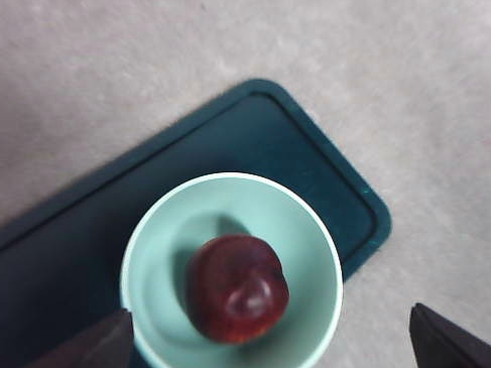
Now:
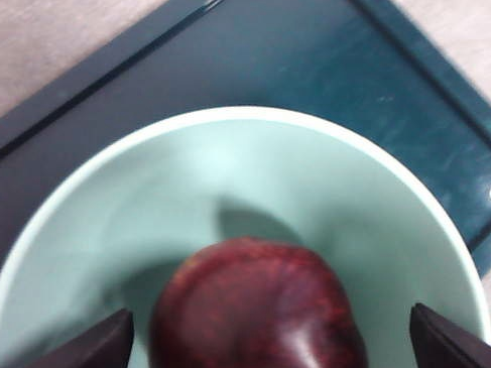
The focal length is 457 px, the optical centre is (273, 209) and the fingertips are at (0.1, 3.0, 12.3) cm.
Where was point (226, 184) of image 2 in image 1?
[222, 210]
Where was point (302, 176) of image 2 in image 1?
[260, 207]
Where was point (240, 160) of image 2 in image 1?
[231, 198]
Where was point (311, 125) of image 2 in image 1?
[266, 182]
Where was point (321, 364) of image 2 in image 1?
[268, 285]
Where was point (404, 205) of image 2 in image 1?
[308, 223]
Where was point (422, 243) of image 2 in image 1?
[316, 243]
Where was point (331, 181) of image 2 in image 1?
[275, 211]
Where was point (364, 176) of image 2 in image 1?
[290, 209]
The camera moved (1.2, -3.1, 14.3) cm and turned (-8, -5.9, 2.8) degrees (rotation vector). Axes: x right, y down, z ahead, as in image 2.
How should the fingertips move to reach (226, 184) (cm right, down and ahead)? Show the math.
Same point in image 1: (222, 210)
Lens distortion: small
Without the rotation = (222, 210) rotated by (8, 5.9, -2.8) degrees = (268, 147)
Parallax in x = 268 − 226 = 42 px
Pixels from centre = 268 − 273 = -5 px
Depth = (focal length × move right − pixels from centre × move ahead) ÷ parallax = (457 × 1.2 − (-5) × 14.3) ÷ 42 = (548.4 − (-71.5)) ÷ 42 = 619.9 ÷ 42 = 14.8 cm
Right of the camera = (x − centre x) × depth ÷ focal length = (226 − 273) × 14.8 ÷ 457 = -1.5 cm
Down from the camera = (y − centre y) × depth ÷ focal length = (184 − 209) × 14.8 ÷ 457 = -0.8 cm
From the fingertips = (right, down, depth) − fingertips = (-1.5, -0.8, 14.8) − (0.1, 3.0, 12.3) = (-1.6, -3.8, 2.5) cm
Between the fingers? no
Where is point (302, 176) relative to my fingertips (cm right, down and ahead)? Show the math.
Same point in image 1: (260, 207)
Lens distortion: small
Without the rotation = (260, 207) rotated by (8, 5.9, -2.8) degrees = (306, 142)
Parallax in y = 142 − 176 = -34 px
Pixels from centre = 142 − 209 = -67 px
Depth = (focal length × move down − pixels from centre × move ahead) ÷ parallax = (457 × (-3.1) − (-67) × 14.3) ÷ (-34) = (-1416.7 − (-958.1)) ÷ (-34) = -458.6 ÷ (-34) = 13.5 cm
Right of the camera = (x − centre x) × depth ÷ focal length = (302 − 273) × 13.5 ÷ 457 = 0.9 cm
Down from the camera = (y − centre y) × depth ÷ focal length = (176 − 209) × 13.5 ÷ 457 = -1.0 cm
From the fingertips = (right, down, depth) − fingertips = (0.9, -1.0, 13.5) − (0.1, 3.0, 12.3) = (0.8, -4.0, 1.2) cm
Between the fingers? no
